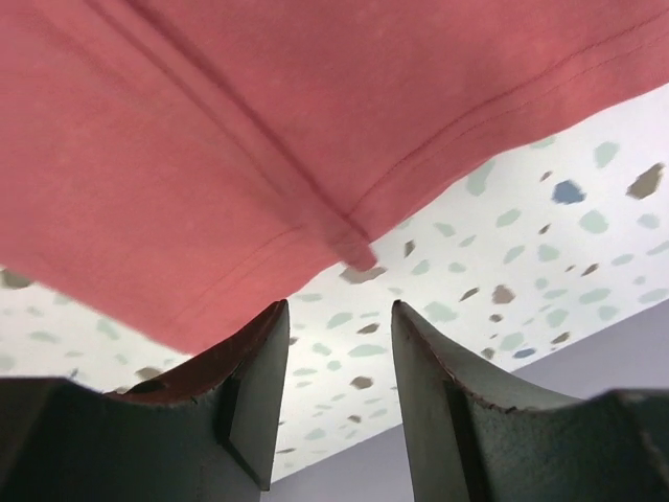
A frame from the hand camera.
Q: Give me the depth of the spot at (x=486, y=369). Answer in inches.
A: The camera is 3.3 inches from the spot at (x=486, y=369).
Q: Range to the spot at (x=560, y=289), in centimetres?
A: 24.2 centimetres from the camera.
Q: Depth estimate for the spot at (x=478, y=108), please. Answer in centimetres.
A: It's roughly 15.1 centimetres from the lens.
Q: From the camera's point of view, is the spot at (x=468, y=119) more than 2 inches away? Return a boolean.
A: true
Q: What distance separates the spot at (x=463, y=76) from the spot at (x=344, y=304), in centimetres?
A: That's roughly 12.7 centimetres.
